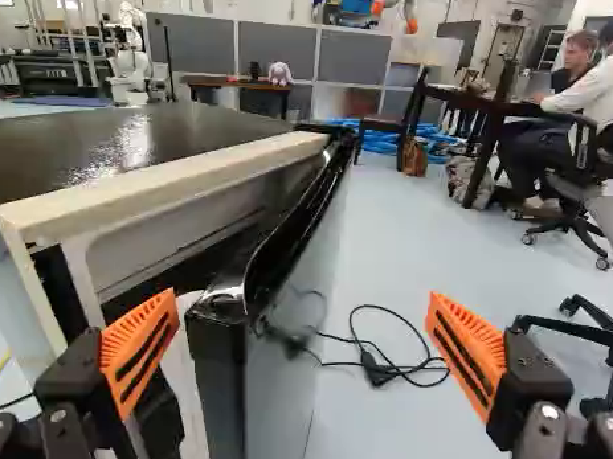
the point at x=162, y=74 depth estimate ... 10 feet
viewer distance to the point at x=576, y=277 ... 6 feet
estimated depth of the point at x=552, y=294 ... 5 feet
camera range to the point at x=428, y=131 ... 12 feet
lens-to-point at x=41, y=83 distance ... 15 feet
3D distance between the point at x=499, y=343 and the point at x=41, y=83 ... 21 feet
